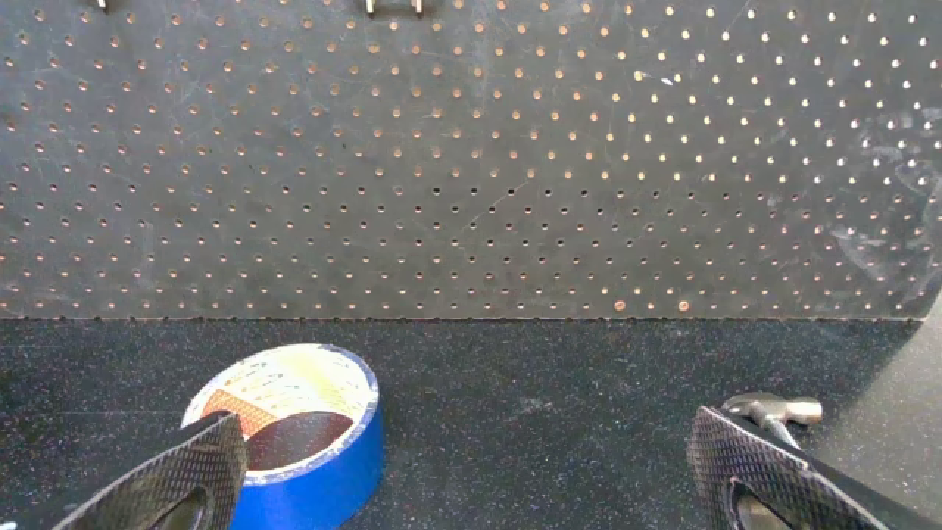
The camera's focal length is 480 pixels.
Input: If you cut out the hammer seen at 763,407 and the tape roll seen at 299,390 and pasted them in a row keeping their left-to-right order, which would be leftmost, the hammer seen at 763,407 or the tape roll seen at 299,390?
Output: the tape roll
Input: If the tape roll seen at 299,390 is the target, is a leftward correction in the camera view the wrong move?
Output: no
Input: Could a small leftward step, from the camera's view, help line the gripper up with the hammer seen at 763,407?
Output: no
